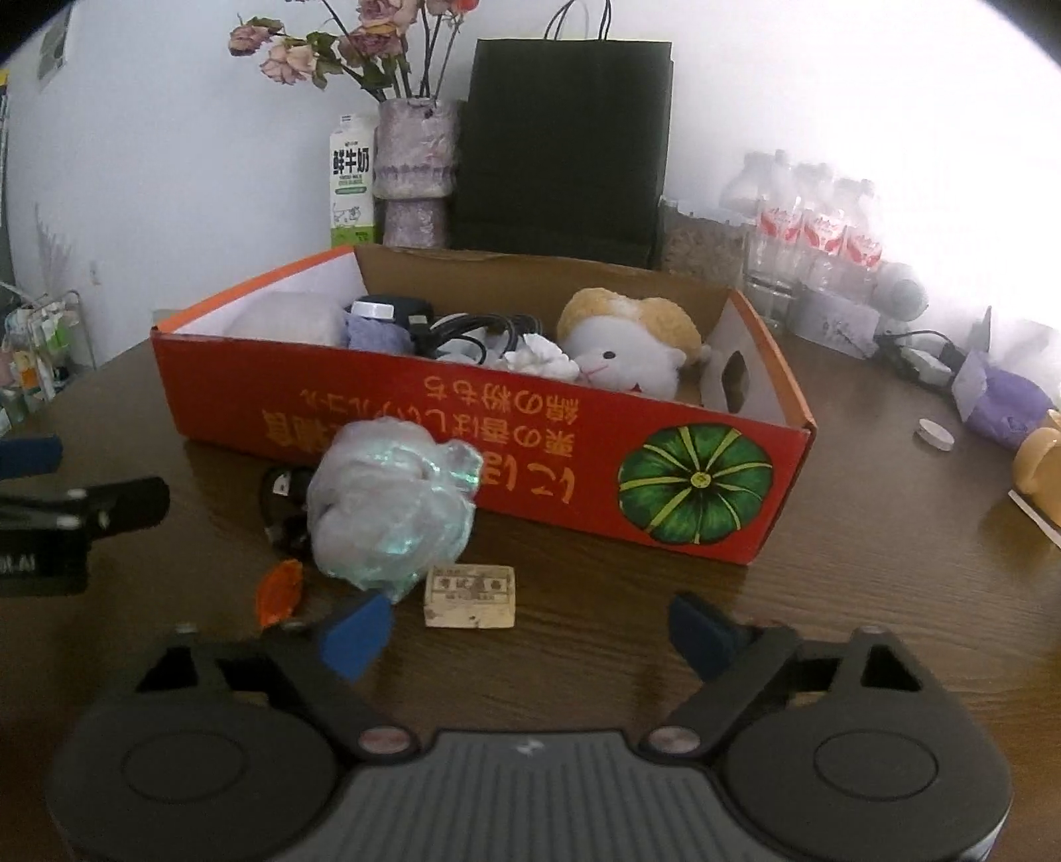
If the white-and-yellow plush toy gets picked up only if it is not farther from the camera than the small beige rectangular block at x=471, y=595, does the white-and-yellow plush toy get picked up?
No.
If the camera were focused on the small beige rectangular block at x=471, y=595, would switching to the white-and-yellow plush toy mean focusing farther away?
Yes.
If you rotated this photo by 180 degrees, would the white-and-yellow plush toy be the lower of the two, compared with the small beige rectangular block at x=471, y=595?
Yes.
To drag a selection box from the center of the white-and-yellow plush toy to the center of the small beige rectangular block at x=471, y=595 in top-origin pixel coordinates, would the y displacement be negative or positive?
Positive.
